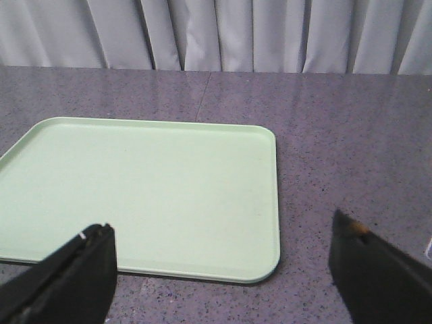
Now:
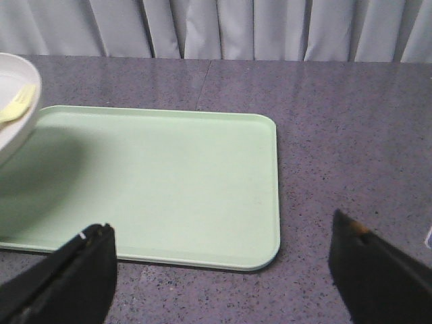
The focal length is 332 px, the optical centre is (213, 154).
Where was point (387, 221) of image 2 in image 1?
[386, 233]
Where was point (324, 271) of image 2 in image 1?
[324, 283]
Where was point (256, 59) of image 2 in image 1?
[256, 71]
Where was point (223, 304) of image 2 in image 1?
[223, 317]
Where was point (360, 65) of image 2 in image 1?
[358, 76]
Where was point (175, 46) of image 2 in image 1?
[175, 58]
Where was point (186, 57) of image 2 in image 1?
[186, 69]
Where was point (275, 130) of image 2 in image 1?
[274, 141]
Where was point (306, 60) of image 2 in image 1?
[304, 72]
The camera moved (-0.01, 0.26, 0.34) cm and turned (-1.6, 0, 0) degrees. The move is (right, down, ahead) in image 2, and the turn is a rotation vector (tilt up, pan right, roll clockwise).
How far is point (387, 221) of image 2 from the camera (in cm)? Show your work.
Match in image 1: (386, 233)
Lens distortion: small
With the camera's turn undone = (386, 233) rotated by (1.6, 0, 0) degrees = (385, 223)
Disparity in x = 385 - 387 = -2 px, too small to triangulate
Estimated depth ≈ 35.7 cm
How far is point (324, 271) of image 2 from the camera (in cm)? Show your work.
Match in image 1: (324, 283)
Lens distortion: small
With the camera's turn undone = (324, 283) rotated by (1.6, 0, 0) degrees = (323, 272)
Disparity in x = 323 - 324 = -1 px, too small to triangulate
Estimated depth ≈ 31.2 cm
